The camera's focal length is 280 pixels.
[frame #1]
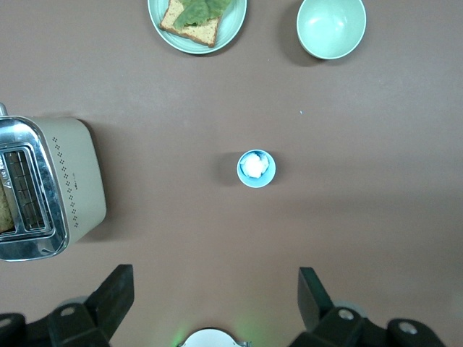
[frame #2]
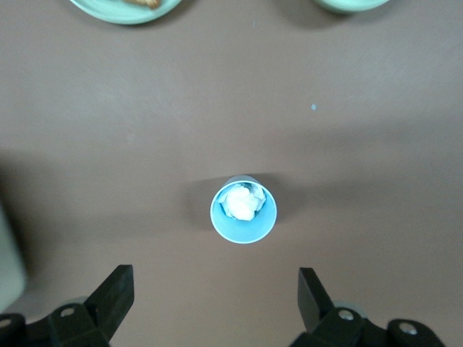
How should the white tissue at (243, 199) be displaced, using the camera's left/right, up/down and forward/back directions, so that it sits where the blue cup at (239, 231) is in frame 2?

Left by 0.006 m, down by 0.041 m, back by 0.004 m.

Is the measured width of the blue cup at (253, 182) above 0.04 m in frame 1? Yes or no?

Yes.

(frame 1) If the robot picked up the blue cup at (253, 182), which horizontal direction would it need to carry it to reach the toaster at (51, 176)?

Left.

